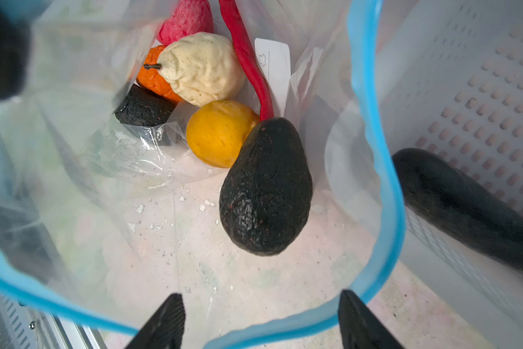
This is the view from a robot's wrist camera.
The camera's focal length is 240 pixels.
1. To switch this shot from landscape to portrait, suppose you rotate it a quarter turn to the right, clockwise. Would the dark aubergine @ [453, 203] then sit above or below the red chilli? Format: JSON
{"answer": "below"}
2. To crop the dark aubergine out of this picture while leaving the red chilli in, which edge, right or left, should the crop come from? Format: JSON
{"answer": "right"}
